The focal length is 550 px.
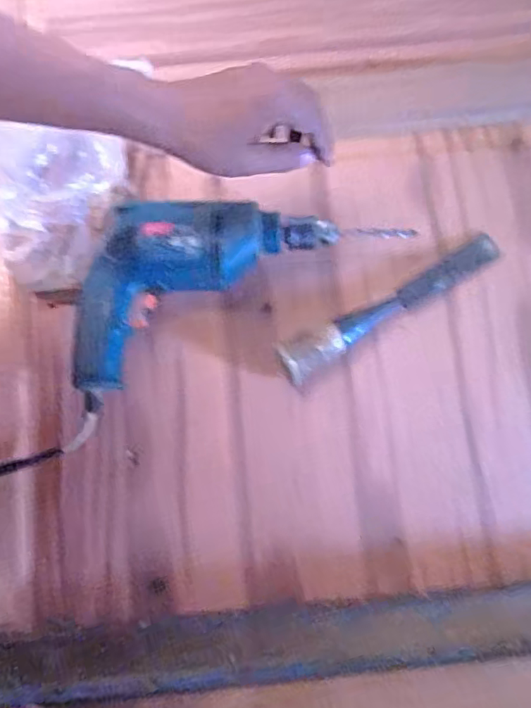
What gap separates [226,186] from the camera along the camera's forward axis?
0.562 m

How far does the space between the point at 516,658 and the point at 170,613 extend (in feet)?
0.988

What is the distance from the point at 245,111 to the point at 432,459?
0.341m

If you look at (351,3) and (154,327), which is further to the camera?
(351,3)

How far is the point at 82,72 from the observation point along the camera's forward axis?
0.338 meters

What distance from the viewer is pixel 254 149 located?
405 millimetres

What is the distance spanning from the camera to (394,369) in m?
0.517

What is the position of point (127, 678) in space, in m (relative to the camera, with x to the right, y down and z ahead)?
(-0.116, 0.272, 0.457)

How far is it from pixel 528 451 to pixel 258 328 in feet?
0.904

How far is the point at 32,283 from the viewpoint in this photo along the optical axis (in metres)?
0.533

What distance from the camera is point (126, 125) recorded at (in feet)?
1.215

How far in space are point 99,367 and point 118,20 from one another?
0.404 metres

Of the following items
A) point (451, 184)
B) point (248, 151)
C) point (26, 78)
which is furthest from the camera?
point (451, 184)

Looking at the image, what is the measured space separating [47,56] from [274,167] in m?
0.170

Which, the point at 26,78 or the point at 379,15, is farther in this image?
the point at 379,15

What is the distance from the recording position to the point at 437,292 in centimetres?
53.1

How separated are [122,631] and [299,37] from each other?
2.047ft

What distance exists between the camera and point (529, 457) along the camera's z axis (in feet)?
1.659

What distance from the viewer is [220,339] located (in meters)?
0.509

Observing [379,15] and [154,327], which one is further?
[379,15]

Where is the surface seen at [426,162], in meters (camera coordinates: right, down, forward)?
(0.168, -0.200, 0.571)

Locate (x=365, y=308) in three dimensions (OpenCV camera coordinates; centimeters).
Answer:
(9.6, -4.3, 52.1)

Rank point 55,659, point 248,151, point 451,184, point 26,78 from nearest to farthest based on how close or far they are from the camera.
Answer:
point 26,78 → point 248,151 → point 55,659 → point 451,184
